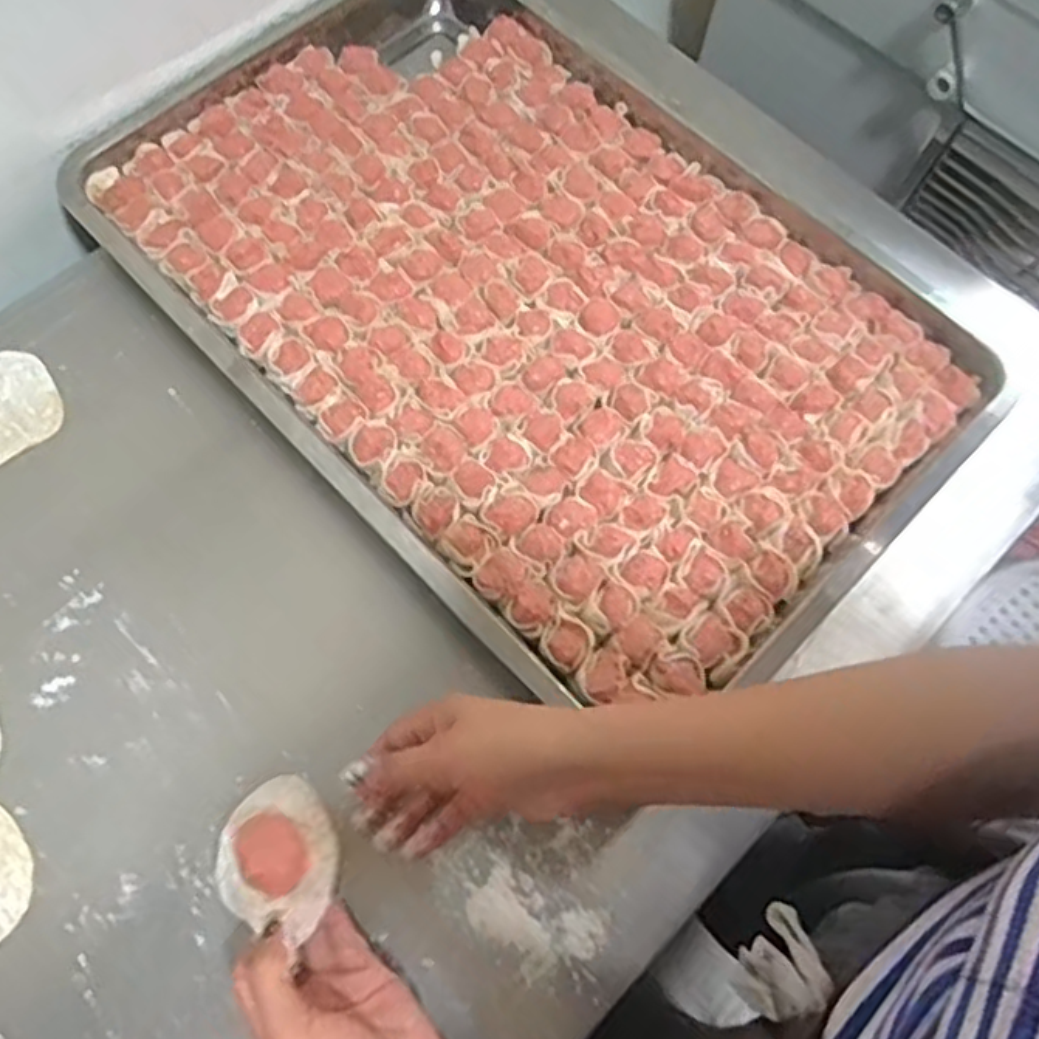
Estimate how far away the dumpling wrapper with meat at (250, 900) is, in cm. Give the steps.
Endpoints: (289, 774), (290, 954)
Actual size: about 8.9 cm
Size in pixels = sqrt((290 - 289)^2 + (954 - 774)^2) = 180 px
Focal length: about 870 px
Depth = focal length * actual size / size in pixels = 870 * 8.9 / 180 = 43.0 cm
